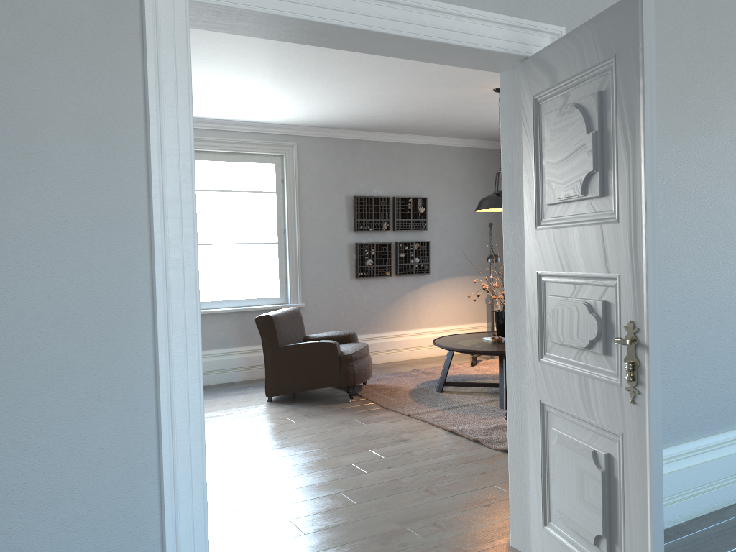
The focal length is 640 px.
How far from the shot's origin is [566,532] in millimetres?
2414

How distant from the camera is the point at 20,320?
5.54ft

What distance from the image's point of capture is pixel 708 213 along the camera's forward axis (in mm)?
3132

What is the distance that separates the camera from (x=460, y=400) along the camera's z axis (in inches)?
217

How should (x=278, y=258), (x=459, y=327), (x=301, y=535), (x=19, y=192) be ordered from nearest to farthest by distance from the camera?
(x=19, y=192) < (x=301, y=535) < (x=278, y=258) < (x=459, y=327)

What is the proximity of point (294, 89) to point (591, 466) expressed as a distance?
4.22 meters

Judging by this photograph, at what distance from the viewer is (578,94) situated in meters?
2.23

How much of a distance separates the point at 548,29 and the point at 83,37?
173cm

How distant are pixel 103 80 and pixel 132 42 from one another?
0.14m

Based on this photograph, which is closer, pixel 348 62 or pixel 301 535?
pixel 301 535

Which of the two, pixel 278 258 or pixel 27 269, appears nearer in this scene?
pixel 27 269

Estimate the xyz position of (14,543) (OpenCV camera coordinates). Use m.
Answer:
(-0.94, 0.72, 1.69)

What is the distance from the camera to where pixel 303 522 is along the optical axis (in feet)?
10.2

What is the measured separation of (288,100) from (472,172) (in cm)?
322

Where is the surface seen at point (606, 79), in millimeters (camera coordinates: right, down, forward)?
(777, -625, 2071)

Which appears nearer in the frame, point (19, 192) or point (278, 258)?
point (19, 192)

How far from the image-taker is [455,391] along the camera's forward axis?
5.90 m

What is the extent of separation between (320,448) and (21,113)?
3129 millimetres

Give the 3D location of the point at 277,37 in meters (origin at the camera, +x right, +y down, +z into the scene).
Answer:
(-0.31, -0.82, 2.22)

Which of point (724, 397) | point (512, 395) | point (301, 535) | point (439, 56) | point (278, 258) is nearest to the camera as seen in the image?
point (439, 56)

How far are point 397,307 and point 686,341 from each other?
4.84 metres

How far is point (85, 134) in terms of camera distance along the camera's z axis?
5.78ft

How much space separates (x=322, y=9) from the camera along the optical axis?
6.86 feet
